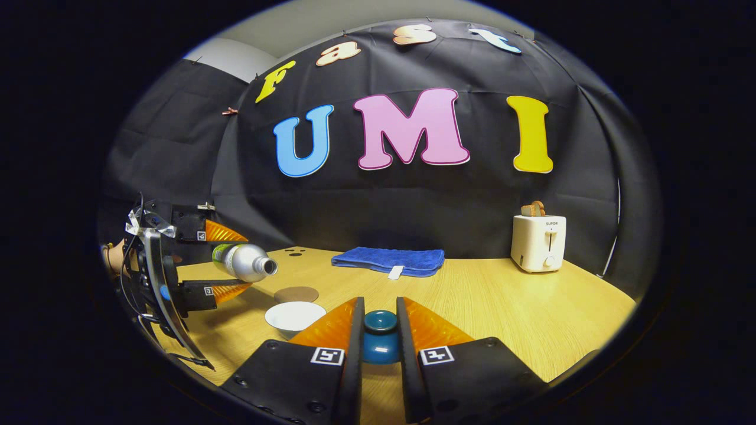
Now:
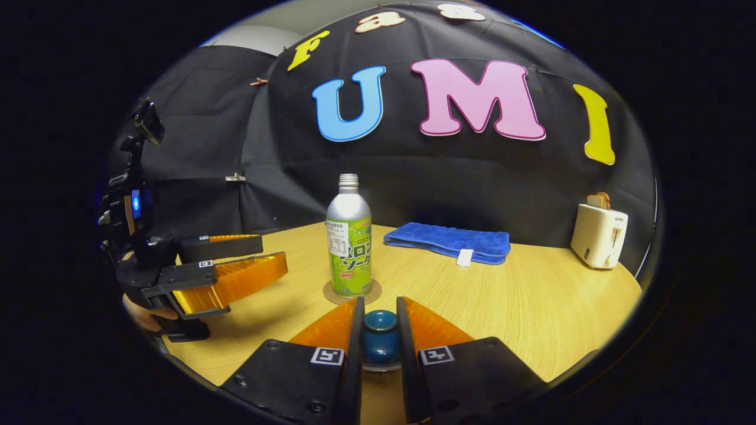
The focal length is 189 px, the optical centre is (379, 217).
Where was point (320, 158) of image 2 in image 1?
[279, 191]
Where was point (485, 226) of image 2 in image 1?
[422, 246]
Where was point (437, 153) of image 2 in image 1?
[373, 185]
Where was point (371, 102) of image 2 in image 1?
[320, 140]
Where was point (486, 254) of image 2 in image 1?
[416, 269]
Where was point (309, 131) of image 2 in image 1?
[270, 165]
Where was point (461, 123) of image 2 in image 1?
[392, 156]
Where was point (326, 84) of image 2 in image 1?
[285, 121]
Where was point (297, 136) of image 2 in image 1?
[260, 170]
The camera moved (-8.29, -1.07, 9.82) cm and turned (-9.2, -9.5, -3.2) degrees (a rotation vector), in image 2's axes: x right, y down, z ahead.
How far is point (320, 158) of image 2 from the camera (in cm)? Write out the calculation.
Same point in image 1: (279, 191)
Lens distortion: too large to triangulate
Estimated depth ≈ 82.4 cm
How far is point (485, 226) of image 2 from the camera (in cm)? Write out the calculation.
Same point in image 1: (422, 246)
Lens distortion: too large to triangulate
Estimated depth ≈ 53.8 cm
